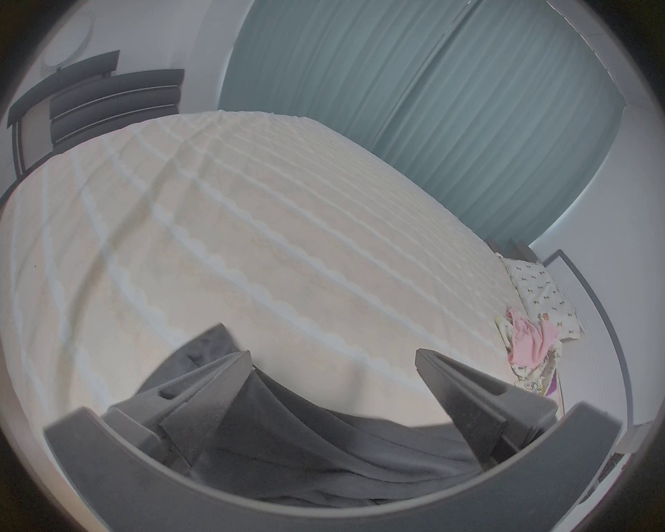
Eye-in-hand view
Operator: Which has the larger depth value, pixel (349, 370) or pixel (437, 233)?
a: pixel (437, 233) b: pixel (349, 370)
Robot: a: pixel (437, 233)
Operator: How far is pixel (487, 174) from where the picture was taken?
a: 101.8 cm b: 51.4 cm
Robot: a: 101.8 cm
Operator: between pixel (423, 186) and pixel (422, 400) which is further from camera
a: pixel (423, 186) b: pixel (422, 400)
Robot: a: pixel (423, 186)
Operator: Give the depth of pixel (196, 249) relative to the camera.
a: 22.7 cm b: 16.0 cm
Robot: b: 16.0 cm
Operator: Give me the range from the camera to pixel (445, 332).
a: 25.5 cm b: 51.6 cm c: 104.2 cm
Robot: a: 25.5 cm
